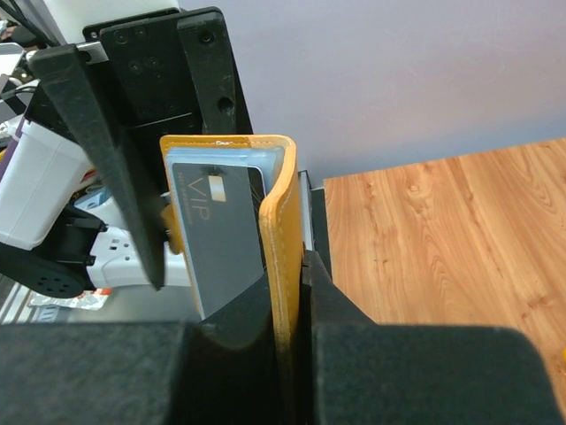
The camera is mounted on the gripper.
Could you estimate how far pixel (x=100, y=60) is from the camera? About 19.1 centimetres.
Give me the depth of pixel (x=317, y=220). About 70.4 centimetres.
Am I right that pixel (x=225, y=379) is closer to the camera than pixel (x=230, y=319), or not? Yes.
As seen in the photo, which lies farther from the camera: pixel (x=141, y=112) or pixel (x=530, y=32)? Pixel (x=530, y=32).
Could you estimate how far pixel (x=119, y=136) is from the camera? About 19.4 centimetres.
